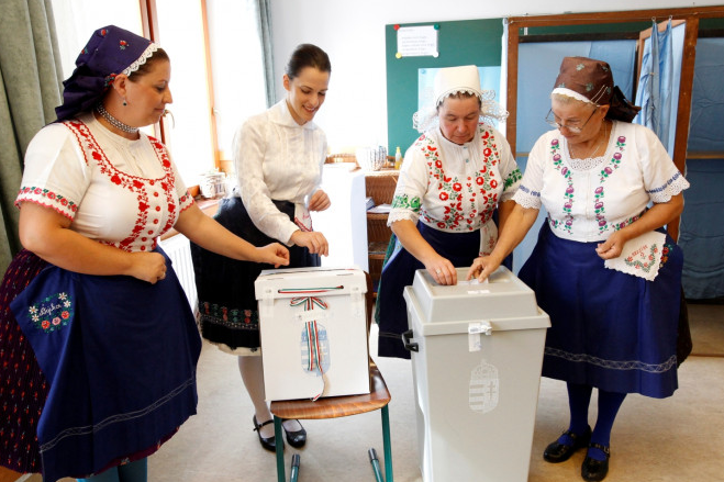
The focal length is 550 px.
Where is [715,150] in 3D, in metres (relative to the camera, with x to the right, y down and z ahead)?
(2.26, -0.58, 3.52)

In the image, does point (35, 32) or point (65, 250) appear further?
point (35, 32)

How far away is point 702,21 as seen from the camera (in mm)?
3518

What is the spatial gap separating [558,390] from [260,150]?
5.99ft

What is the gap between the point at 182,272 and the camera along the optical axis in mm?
3015

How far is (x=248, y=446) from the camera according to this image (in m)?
2.27

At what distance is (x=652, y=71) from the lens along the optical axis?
111 inches

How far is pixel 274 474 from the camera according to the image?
6.81ft

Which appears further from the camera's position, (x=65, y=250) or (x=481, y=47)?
(x=481, y=47)

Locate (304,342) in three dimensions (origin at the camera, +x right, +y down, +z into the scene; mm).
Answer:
(-174, 308, 1673)

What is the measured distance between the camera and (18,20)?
5.61 ft

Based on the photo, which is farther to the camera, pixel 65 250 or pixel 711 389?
pixel 711 389

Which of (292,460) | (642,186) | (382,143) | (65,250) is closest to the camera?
(65,250)

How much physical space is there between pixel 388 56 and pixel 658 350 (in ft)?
9.14

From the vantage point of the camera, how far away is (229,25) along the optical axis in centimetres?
375

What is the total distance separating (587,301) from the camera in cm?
187

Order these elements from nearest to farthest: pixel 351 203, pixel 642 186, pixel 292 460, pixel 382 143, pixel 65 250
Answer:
pixel 65 250 < pixel 642 186 < pixel 292 460 < pixel 351 203 < pixel 382 143

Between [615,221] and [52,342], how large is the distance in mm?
1667

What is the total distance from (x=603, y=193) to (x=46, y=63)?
1.86 metres

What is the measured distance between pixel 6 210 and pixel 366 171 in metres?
2.38

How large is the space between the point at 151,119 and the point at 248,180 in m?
0.46

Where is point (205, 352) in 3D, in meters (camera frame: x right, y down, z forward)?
(-0.92, 0.66, 3.22)

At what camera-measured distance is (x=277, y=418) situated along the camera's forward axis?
5.53 ft
